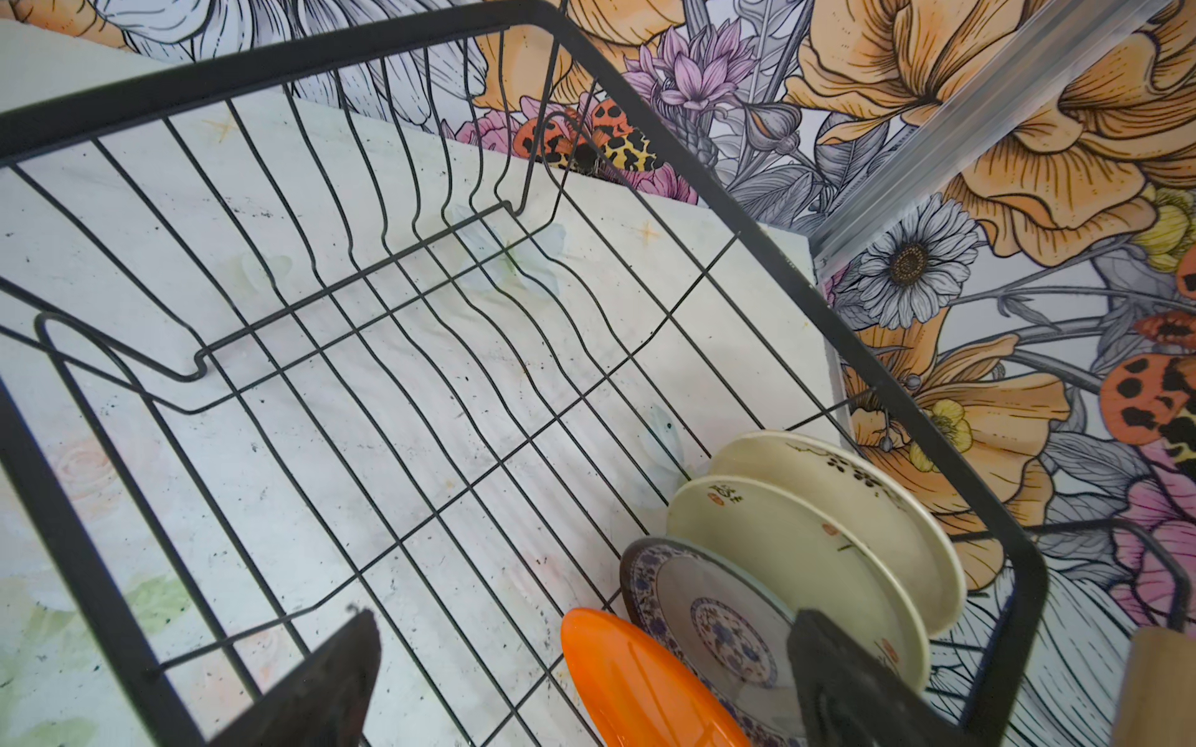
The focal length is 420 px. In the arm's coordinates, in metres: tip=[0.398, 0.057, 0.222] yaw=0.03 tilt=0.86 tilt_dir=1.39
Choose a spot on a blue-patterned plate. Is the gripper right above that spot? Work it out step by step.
Blue-patterned plate: pixel (699, 605)
Spot straight below the gripper: (509, 591)
Error right in the picture ≈ 0.108 m
Error up in the picture ≈ -0.006 m
Picture right, in the arm's axes = (cos(yaw), sin(yaw)) = (cos(0.03), sin(0.03)) = (1.000, 0.030)
Picture up, in the arm's axes = (-sin(yaw), cos(yaw)) = (-0.030, 1.000)
Move = error right * picture right + error up * picture up = 0.108 * (1.000, 0.030) + (-0.006) * (-0.030, 1.000) = (0.108, -0.003) m
Goal = tip + move = (0.398, 0.057) + (0.108, -0.003) = (0.506, 0.054) m
Length of the move = sqrt(0.108^2 + (-0.003)^2) = 0.108 m
Lined up (within 0.02 m)? 0.108 >= 0.02, so no
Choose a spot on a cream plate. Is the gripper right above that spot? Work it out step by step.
Cream plate: pixel (795, 462)
Spot straight below the gripper: (509, 591)
Error right in the picture ≈ 0.153 m
Error up in the picture ≈ 0.066 m
Picture right, in the arm's axes = (cos(yaw), sin(yaw)) = (cos(0.03), sin(0.03)) = (1.000, 0.030)
Picture up, in the arm's axes = (-sin(yaw), cos(yaw)) = (-0.030, 1.000)
Move = error right * picture right + error up * picture up = 0.153 * (1.000, 0.030) + 0.066 * (-0.030, 1.000) = (0.151, 0.071) m
Goal = tip + move = (0.398, 0.057) + (0.151, 0.071) = (0.549, 0.128) m
Length of the move = sqrt(0.151^2 + 0.071^2) = 0.167 m
Lined up (within 0.02 m)? 0.167 >= 0.02, so no
